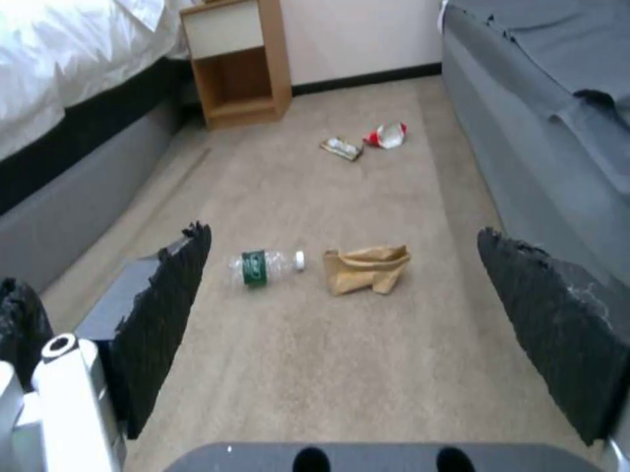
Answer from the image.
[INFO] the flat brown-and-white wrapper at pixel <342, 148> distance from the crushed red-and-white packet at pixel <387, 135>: 6.8 inches
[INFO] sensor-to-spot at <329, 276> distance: 28.3 inches
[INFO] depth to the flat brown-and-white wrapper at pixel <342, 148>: 48.7 inches
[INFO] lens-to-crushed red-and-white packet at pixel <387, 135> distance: 46.6 inches
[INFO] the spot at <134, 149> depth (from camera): 50.8 inches
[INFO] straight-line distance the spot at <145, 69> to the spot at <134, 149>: 10.4 inches
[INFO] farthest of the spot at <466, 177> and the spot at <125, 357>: the spot at <466, 177>
